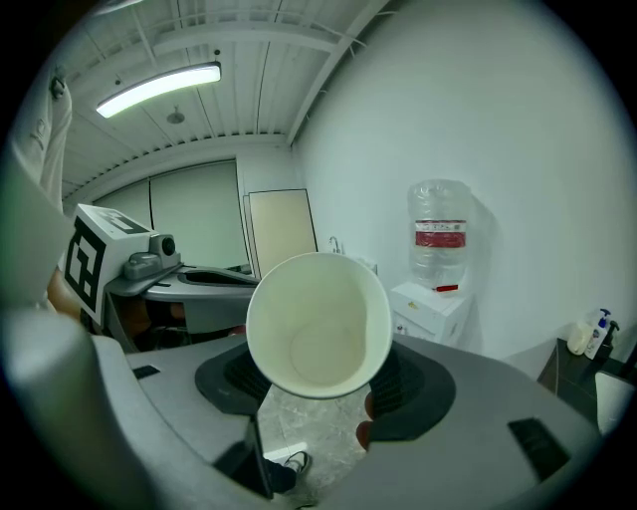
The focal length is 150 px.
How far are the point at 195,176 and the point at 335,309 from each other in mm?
3275

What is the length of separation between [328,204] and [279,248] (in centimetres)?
92.1

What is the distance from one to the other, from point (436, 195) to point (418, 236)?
167 mm

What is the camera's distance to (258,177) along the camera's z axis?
2.25 m

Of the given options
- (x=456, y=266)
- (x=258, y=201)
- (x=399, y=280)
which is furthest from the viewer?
(x=258, y=201)

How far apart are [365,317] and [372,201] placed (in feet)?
3.60

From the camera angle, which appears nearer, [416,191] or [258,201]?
[416,191]

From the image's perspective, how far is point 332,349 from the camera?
82mm

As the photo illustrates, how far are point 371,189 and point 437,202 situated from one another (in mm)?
644

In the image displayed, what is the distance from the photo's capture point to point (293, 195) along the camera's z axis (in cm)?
216.9

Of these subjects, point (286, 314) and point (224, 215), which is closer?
point (286, 314)

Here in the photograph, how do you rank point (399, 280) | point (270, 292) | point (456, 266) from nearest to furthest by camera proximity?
point (270, 292) < point (456, 266) < point (399, 280)

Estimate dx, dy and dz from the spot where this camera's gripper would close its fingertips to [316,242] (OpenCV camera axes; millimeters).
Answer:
(-56, -234, 2149)

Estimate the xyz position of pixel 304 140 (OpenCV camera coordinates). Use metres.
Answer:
(-0.249, -1.759, 1.999)

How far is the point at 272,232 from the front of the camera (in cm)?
203.6

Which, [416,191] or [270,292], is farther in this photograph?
[416,191]

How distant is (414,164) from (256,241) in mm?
1916

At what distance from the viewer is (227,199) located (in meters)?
2.26

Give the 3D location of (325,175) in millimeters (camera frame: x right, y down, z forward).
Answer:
(66, -897, 1598)

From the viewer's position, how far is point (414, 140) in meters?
0.61

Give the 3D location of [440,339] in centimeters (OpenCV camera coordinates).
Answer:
(43.6, 30.7, 41.7)

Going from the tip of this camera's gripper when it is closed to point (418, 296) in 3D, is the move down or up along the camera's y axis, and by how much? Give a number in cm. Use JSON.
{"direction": "down", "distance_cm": 12.0}

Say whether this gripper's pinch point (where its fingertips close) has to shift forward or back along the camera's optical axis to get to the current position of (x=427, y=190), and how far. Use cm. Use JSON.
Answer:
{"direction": "forward", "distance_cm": 35.5}

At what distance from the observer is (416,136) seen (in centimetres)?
58.9

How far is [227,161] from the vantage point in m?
2.23

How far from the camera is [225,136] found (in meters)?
1.96

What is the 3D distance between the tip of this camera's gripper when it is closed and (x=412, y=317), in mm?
624
